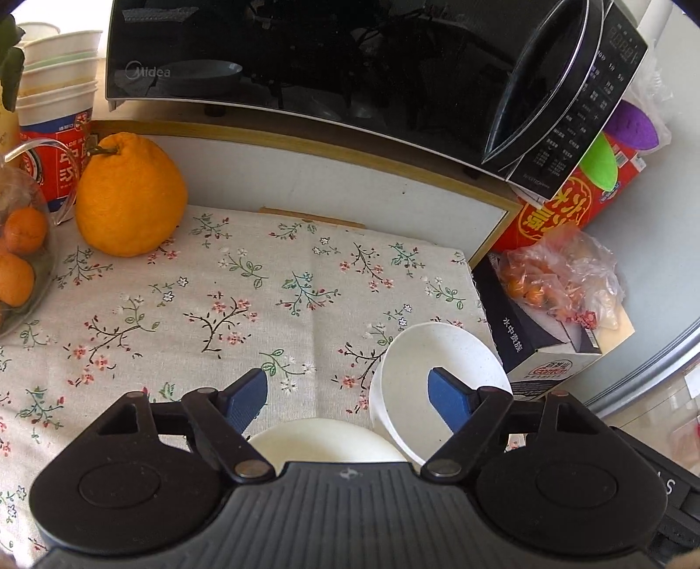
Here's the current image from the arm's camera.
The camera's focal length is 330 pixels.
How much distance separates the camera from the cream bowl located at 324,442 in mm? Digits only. 171
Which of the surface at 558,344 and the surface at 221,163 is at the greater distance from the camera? surface at 558,344
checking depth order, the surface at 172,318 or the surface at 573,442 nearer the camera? surface at 573,442
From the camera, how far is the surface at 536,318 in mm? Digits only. 509
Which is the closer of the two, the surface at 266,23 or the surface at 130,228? surface at 266,23
